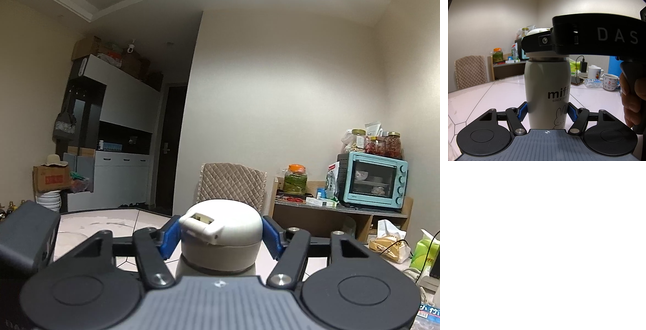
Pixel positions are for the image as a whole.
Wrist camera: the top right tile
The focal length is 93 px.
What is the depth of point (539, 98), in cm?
10.9
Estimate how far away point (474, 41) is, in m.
0.866
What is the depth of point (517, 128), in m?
0.064
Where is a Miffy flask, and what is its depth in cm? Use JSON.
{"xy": [547, 86], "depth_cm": 10.3}
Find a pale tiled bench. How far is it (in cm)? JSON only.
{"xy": [491, 94], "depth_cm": 35.1}
